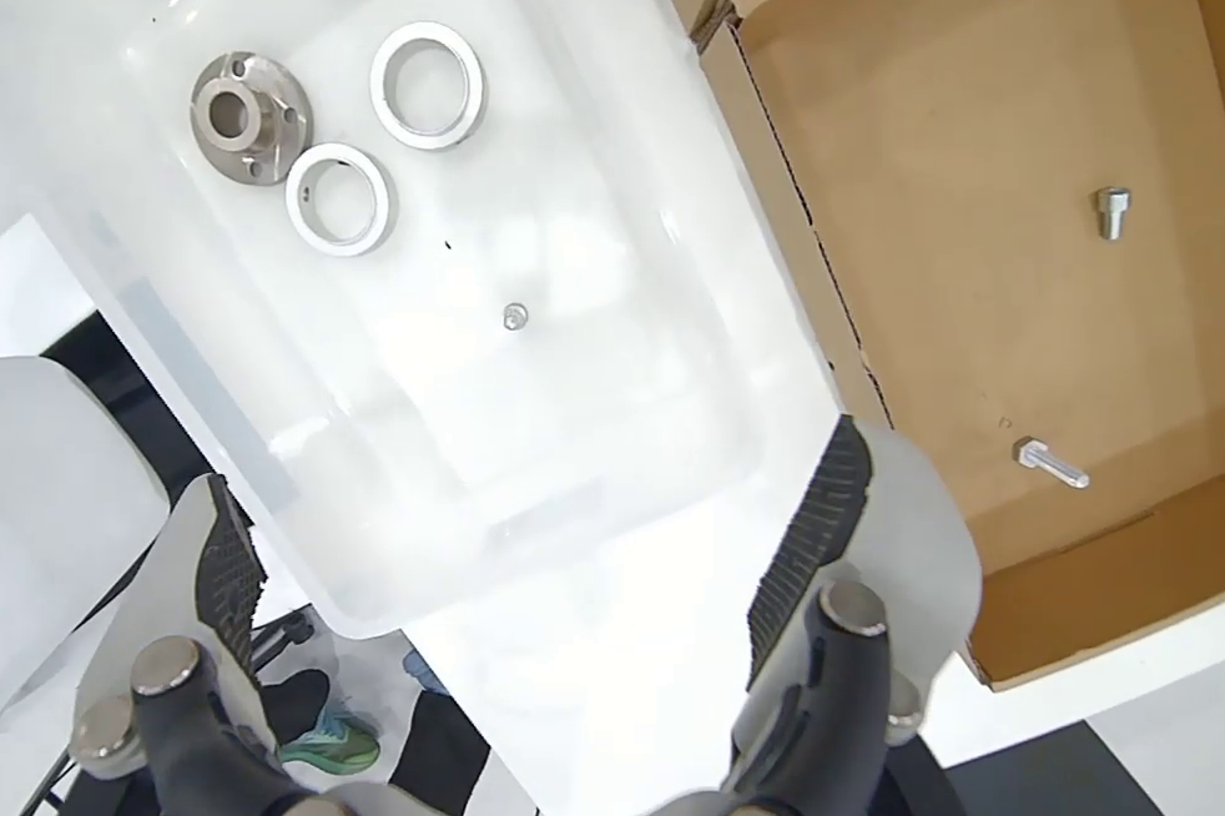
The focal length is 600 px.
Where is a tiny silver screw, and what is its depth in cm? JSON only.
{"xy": [513, 315], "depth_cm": 29.6}
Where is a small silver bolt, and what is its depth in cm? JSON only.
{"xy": [1110, 210], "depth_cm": 24.8}
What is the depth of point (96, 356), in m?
0.682
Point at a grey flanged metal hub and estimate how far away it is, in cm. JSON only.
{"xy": [283, 116], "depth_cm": 26.3}
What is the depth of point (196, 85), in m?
0.256
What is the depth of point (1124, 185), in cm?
24.9
